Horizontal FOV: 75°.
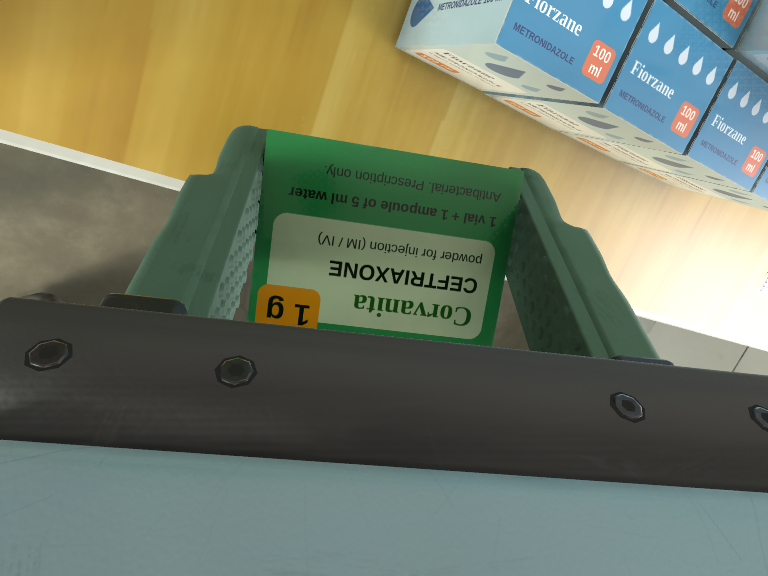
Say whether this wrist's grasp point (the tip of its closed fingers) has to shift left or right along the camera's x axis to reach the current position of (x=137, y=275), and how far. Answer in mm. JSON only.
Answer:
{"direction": "left", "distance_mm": 44}

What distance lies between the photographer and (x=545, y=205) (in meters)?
0.13

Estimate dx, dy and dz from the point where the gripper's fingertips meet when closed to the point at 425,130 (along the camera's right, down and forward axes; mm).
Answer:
(25, -68, 172)

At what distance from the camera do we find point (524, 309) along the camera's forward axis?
0.409 feet

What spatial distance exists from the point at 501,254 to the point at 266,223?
63mm

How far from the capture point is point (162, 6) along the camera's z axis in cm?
24.6

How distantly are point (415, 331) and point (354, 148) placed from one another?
0.167ft

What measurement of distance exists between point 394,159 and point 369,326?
0.04 m

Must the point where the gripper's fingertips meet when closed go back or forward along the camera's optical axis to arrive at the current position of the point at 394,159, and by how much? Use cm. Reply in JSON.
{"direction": "back", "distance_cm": 2.0}

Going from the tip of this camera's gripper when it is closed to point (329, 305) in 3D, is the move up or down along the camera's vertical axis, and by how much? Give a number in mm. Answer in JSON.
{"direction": "down", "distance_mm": 37}

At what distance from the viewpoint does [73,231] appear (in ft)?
3.10

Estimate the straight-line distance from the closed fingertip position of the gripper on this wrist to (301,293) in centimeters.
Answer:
4.4

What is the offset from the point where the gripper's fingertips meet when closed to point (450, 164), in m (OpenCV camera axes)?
(0.016, 0.000, -0.018)

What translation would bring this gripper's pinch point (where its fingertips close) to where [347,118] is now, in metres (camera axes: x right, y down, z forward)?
(-0.023, -0.068, 0.151)

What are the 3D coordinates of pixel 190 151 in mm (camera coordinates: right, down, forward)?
(-106, -75, 276)

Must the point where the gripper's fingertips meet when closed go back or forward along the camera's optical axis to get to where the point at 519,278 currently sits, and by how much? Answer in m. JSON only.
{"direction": "back", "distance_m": 0.019}

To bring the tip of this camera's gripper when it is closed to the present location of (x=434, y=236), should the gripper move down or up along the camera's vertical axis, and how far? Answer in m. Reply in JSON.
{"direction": "down", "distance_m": 0.019}

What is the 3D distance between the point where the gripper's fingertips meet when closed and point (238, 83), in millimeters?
165

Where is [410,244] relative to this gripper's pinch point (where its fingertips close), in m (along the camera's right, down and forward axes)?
(0.006, 0.021, -0.016)

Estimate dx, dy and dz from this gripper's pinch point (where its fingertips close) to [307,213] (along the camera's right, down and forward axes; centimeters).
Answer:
(-2.1, 1.3, -2.1)
